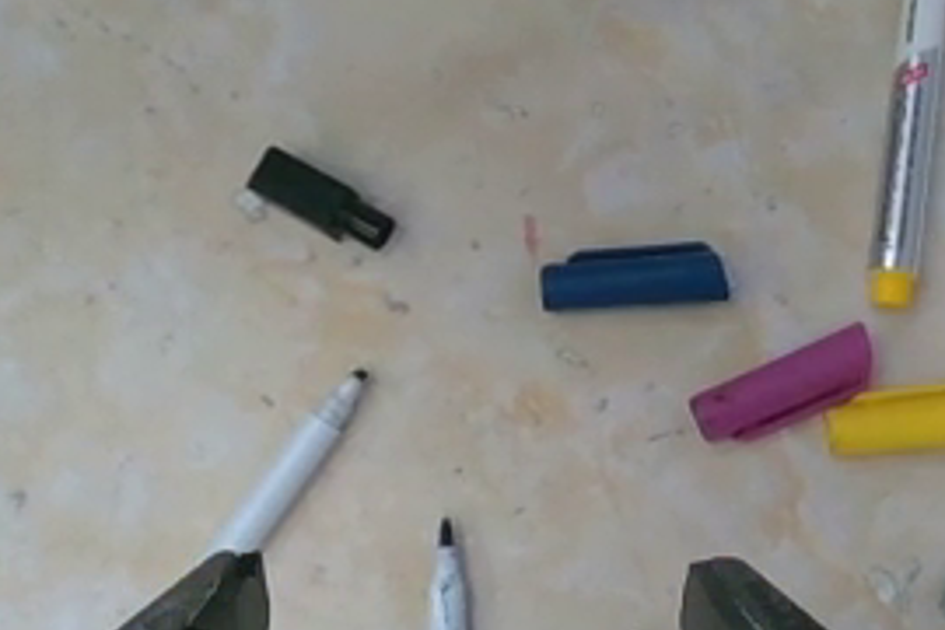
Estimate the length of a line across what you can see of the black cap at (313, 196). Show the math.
True span ≈ 3.5 cm
Edges: (256, 165), (388, 238)
Span in the image = sqrt((388 - 256)^2 + (238 - 165)^2) = 151 px
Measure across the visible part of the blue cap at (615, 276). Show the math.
True span ≈ 4.0 cm
Edges: (540, 280), (722, 271)
Span in the image = sqrt((722 - 540)^2 + (280 - 271)^2) = 182 px
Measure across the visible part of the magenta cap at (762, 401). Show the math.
True span ≈ 4.0 cm
Edges: (700, 430), (868, 353)
Span in the image = sqrt((868 - 700)^2 + (430 - 353)^2) = 185 px
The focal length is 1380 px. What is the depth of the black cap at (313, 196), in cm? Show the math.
Depth = focal length * true span / span in the image = 1380 * 3.5 / 151 = 32.0 cm
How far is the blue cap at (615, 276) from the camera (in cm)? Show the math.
Depth = focal length * true span / span in the image = 1380 * 4.0 / 182 = 30.3 cm
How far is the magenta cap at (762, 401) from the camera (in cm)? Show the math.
Depth = focal length * true span / span in the image = 1380 * 4.0 / 185 = 29.8 cm
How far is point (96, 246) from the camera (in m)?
0.332
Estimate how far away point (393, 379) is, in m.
0.320
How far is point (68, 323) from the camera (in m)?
0.330
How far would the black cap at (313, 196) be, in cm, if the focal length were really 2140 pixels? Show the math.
Depth = focal length * true span / span in the image = 2140 * 3.5 / 151 = 49.6 cm
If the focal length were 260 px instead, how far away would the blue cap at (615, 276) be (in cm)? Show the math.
Depth = focal length * true span / span in the image = 260 * 4.0 / 182 = 5.7 cm
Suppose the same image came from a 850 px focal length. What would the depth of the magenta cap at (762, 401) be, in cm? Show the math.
Depth = focal length * true span / span in the image = 850 * 4.0 / 185 = 18.4 cm
